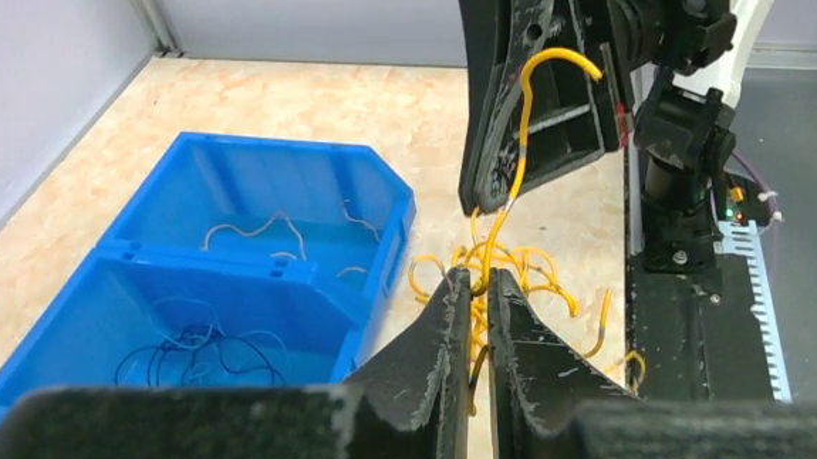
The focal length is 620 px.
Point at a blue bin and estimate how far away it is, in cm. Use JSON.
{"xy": [157, 321], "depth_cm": 56.0}
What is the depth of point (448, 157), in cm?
74.1
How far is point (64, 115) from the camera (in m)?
0.819
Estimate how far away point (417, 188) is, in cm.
70.7
